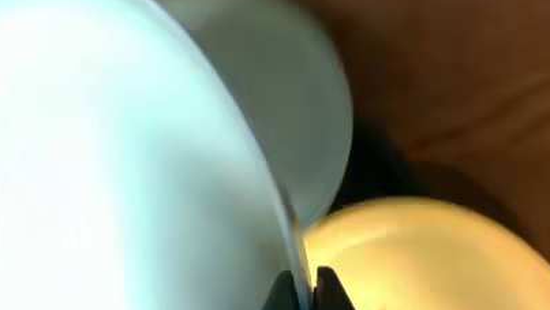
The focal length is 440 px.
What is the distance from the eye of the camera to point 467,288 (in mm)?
236

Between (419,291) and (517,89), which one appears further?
(517,89)

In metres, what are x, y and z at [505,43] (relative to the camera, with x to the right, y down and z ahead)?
(0.173, -0.084, 0.320)

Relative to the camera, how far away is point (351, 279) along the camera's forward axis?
0.244m

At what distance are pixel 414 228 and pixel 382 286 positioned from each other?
0.124ft

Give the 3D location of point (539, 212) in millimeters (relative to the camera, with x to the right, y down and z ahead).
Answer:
(174, 38, 283)

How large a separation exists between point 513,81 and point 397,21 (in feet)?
0.313

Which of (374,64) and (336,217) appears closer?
(336,217)

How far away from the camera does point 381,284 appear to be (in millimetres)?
244

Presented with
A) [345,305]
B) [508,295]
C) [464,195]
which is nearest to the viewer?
[345,305]

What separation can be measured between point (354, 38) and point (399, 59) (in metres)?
0.037

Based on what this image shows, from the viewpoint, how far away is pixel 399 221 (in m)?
0.234

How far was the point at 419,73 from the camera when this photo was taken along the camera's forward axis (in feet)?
1.045

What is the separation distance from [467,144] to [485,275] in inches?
3.98

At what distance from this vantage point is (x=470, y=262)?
9.15 inches

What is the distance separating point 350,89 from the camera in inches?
12.49

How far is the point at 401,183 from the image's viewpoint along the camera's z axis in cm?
28.4

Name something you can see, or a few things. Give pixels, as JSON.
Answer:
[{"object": "held plate", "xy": [67, 172]}]
